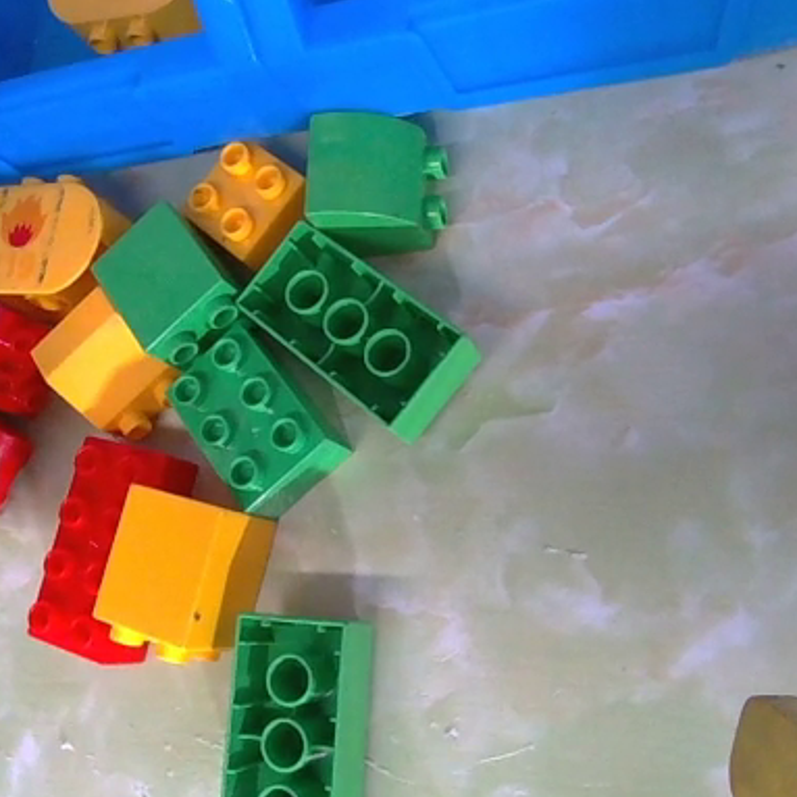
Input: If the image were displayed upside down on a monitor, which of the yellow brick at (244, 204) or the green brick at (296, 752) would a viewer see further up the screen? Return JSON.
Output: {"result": "the green brick"}
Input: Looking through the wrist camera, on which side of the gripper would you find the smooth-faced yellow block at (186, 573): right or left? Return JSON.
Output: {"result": "left"}
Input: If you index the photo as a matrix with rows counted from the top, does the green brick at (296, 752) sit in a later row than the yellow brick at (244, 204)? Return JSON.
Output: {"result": "yes"}
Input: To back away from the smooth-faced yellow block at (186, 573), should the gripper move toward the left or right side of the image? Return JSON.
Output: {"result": "right"}
